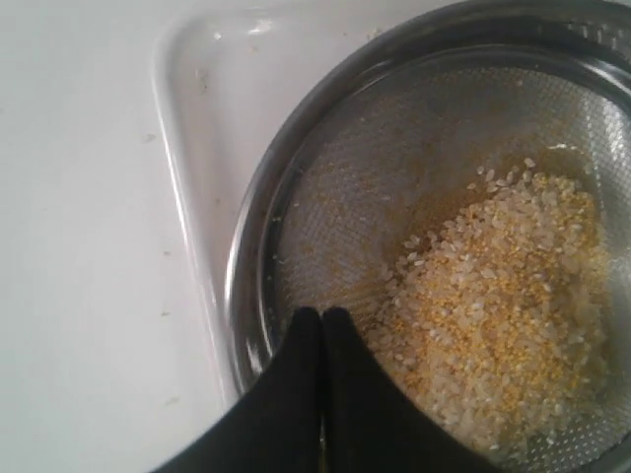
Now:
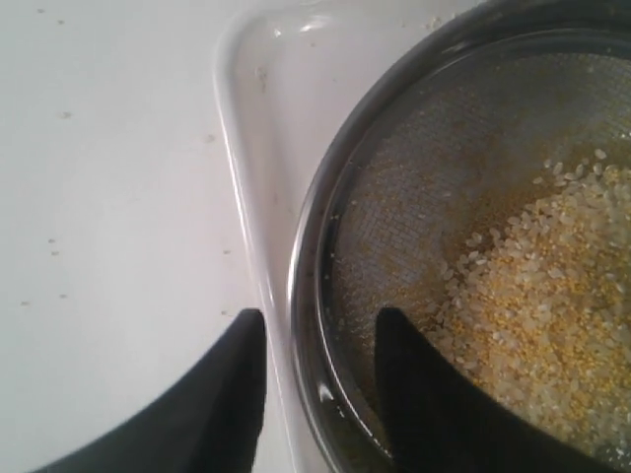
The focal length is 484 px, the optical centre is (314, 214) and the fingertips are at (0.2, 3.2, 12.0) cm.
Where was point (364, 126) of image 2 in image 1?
[305, 130]
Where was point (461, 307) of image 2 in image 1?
[400, 306]
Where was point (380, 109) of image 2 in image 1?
[320, 115]
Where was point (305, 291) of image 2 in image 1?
[245, 291]
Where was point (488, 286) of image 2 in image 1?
[425, 285]
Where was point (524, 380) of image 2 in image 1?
[459, 375]
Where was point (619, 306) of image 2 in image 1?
[546, 305]
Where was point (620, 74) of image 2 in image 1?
[547, 88]
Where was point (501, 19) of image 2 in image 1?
[434, 32]
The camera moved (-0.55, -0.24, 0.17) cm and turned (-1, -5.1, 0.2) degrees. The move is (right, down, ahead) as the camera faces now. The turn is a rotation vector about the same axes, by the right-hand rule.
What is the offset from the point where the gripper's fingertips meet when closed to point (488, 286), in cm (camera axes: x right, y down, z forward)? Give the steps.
Same point in image 1: (425, 285)
Lens distortion: small, but the parallax is too slight for a reliable depth
Depth ≈ 19.1 cm
Right of the camera = (x - centre x) * depth / focal length = (488 - 314) * 19.1 / 484 = 6.9 cm
Down from the camera = (y - centre y) * depth / focal length = (286 - 214) * 19.1 / 484 = 2.8 cm
Offset = (right, down, depth) - fingertips = (6.9, 2.8, 19.1) - (0.2, 3.2, 12.0) = (6.7, -0.4, 7.1) cm
Is that point where the fingertips would close? no
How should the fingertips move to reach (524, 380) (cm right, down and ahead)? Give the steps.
Same point in image 1: (459, 375)
Lens distortion: small, but the parallax is too slight for a reliable depth
Depth ≈ 18.5 cm
Right of the camera = (x - centre x) * depth / focal length = (524 - 314) * 18.5 / 484 = 8.0 cm
Down from the camera = (y - centre y) * depth / focal length = (380 - 214) * 18.5 / 484 = 6.3 cm
Offset = (right, down, depth) - fingertips = (8.0, 6.3, 18.5) - (0.2, 3.2, 12.0) = (7.8, 3.1, 6.5) cm
Is that point where the fingertips would close? no
